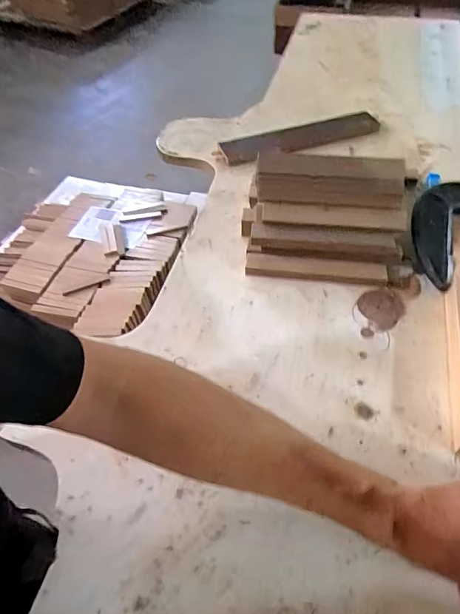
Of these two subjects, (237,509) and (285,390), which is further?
(285,390)

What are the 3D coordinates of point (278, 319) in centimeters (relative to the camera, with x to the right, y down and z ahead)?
(5.9, 1.5, 53.3)

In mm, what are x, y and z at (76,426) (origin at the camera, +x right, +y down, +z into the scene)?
(-118, 92, 338)

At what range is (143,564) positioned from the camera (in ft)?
1.20

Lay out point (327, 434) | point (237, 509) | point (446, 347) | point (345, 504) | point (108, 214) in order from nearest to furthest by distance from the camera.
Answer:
1. point (345, 504)
2. point (237, 509)
3. point (327, 434)
4. point (446, 347)
5. point (108, 214)

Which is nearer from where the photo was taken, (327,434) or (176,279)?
(327,434)

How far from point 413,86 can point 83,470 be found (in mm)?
1018

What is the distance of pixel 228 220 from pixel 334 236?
16.0cm

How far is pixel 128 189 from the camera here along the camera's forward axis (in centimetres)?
214.5

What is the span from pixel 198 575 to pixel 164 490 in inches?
2.99

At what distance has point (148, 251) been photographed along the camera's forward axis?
175.0 cm

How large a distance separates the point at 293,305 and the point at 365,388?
13.5 centimetres

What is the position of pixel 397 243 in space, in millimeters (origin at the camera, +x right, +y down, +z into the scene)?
(208, -78, 545)

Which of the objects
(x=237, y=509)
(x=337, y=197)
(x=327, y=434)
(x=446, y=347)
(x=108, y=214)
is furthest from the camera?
(x=108, y=214)

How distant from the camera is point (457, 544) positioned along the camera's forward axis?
1.022 ft

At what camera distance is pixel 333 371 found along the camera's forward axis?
48.4cm

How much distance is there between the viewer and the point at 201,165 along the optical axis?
0.76 meters

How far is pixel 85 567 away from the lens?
36.7cm

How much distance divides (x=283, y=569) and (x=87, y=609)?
6.19 inches

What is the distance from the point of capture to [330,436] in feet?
1.42

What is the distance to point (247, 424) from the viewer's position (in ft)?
1.14

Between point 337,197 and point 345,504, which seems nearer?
point 345,504

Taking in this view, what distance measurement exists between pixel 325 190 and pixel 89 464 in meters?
0.41
